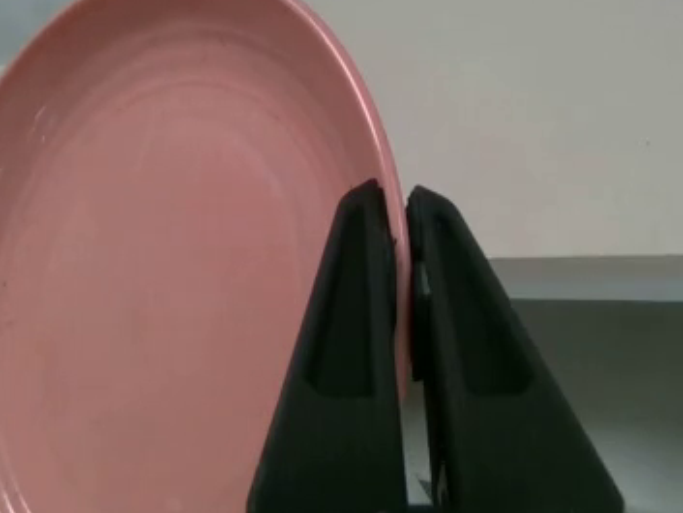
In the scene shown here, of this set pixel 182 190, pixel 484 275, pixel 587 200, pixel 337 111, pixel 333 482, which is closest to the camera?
pixel 333 482

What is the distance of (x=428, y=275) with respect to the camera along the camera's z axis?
9.8cm

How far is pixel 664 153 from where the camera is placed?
38.4 centimetres

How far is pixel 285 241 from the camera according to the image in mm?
144

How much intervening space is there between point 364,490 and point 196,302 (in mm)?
98

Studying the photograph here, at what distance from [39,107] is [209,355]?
8.4 cm

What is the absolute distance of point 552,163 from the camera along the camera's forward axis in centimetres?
41.7

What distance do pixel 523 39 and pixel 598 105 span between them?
13.3cm

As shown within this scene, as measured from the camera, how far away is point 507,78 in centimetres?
51.1

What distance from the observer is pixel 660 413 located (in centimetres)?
63.9

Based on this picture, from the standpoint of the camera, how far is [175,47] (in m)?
0.158

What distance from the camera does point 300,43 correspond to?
0.132m

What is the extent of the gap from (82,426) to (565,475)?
0.138m

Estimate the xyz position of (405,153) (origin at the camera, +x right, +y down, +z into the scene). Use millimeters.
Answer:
(49, -80, 490)

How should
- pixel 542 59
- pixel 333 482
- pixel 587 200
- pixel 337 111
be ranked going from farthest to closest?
pixel 542 59 → pixel 587 200 → pixel 337 111 → pixel 333 482

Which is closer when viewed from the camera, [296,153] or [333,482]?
[333,482]

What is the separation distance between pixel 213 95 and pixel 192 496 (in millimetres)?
95

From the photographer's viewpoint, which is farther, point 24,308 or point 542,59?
point 542,59

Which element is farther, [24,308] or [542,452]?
[24,308]

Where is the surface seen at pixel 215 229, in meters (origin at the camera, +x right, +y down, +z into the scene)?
(-0.031, -0.007, 0.156)

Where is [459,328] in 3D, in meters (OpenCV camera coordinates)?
(0.017, 0.010, 0.090)

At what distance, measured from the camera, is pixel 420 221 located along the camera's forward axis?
0.350 ft

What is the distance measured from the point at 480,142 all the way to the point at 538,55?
0.380 ft
